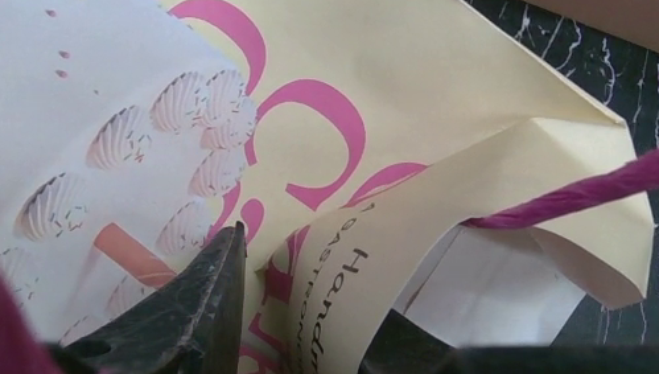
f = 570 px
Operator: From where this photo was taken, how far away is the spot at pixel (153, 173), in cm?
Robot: 15.2 centimetres
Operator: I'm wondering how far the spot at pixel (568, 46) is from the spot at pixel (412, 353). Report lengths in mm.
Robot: 251 millimetres
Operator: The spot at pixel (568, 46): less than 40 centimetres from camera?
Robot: yes
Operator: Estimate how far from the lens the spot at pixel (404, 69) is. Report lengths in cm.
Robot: 17.3 centimetres
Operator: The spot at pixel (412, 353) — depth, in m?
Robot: 0.078 metres
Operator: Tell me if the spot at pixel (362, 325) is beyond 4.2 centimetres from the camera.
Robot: yes
